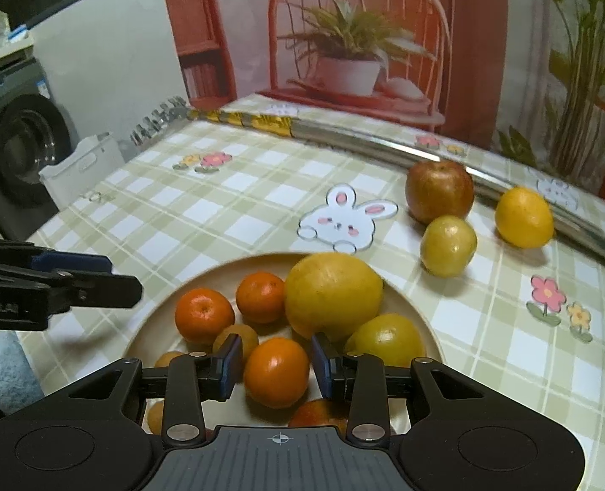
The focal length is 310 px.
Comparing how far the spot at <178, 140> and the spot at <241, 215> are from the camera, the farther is the spot at <178, 140>.
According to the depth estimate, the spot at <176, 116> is 56 cm from the camera.
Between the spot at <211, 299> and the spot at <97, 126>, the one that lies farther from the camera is the spot at <97, 126>.
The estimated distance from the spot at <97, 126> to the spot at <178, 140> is 110 cm.
